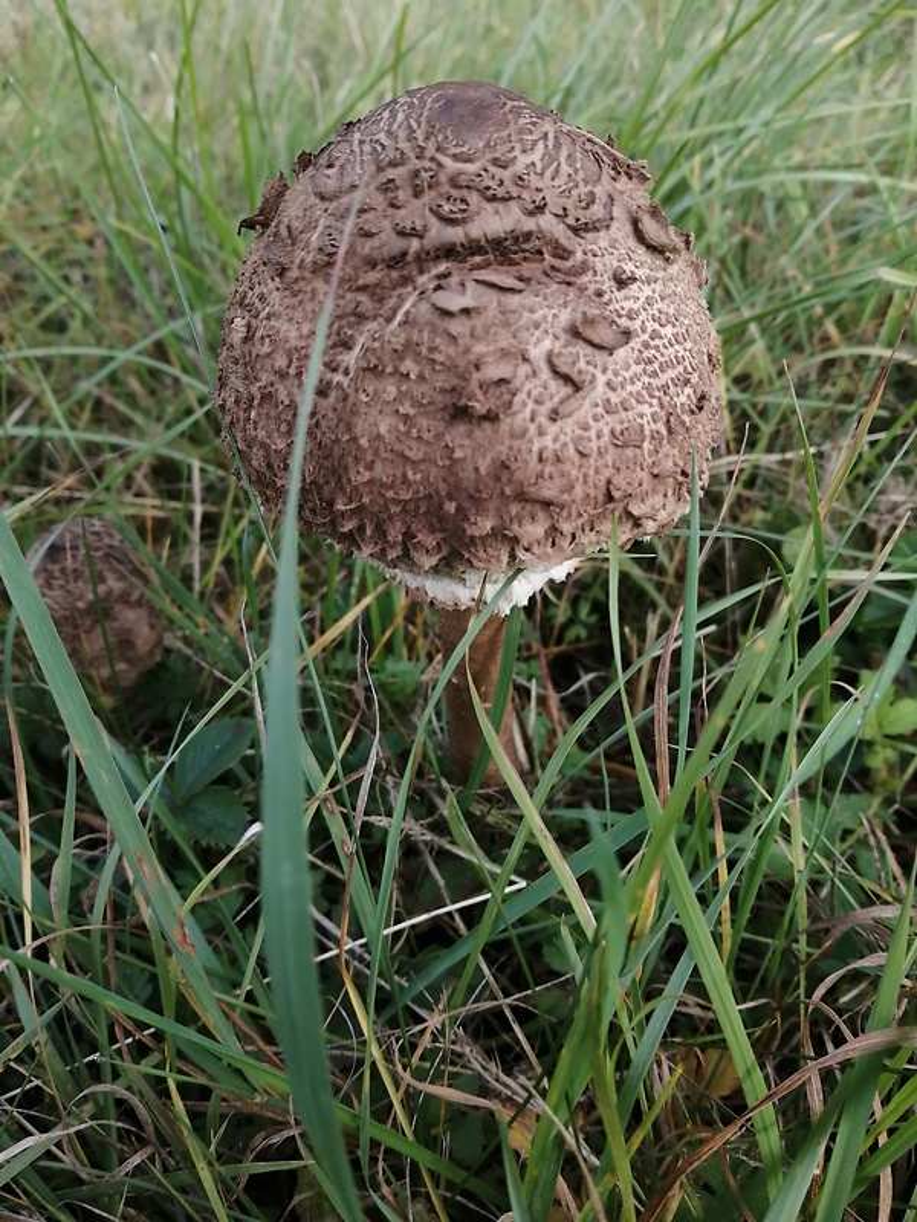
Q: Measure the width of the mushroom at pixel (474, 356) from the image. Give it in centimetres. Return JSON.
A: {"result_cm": 8.4}
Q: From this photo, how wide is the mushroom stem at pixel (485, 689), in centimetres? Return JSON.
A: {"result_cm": 1.4}
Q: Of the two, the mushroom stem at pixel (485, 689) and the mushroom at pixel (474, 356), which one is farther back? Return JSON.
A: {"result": "mushroom stem"}
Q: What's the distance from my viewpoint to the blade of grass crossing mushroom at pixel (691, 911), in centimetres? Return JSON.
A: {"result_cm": 17.1}
